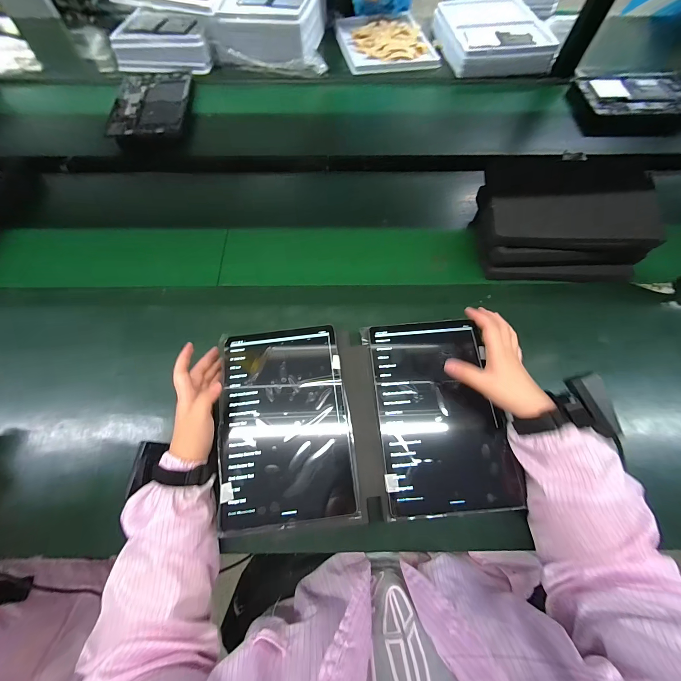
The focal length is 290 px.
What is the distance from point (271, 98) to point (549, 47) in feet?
2.410

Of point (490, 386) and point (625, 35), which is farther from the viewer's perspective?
point (625, 35)

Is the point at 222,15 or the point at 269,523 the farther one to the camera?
the point at 222,15

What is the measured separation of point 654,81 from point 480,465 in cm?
106.8

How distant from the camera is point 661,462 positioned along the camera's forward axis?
41.7cm

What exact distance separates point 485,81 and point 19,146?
131.1cm

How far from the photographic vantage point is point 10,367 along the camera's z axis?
43.2 centimetres

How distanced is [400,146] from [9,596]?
1379 millimetres

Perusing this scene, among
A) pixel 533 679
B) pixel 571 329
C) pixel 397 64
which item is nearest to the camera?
pixel 533 679

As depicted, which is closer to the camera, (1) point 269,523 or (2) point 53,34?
(1) point 269,523

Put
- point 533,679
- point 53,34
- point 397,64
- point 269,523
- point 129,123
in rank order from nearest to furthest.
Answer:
1. point 533,679
2. point 269,523
3. point 129,123
4. point 397,64
5. point 53,34

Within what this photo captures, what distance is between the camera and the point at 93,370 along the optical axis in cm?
43.3

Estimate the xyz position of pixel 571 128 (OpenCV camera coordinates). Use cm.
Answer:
(59.8, -54.9, 74.8)

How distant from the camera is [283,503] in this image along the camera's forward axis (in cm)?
35.5

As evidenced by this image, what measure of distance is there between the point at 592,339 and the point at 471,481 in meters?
0.319

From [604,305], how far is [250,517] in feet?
2.035

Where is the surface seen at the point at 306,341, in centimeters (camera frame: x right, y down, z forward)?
(-5.0, 0.1, 43.2)

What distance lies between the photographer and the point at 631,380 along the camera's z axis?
0.451 meters

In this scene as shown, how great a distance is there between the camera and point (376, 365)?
423 millimetres

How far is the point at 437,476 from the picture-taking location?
1.214 feet

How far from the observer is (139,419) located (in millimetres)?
423

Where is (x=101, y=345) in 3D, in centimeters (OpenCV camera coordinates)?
(-36.5, 0.8, 44.1)

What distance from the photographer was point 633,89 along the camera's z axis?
28.53 inches
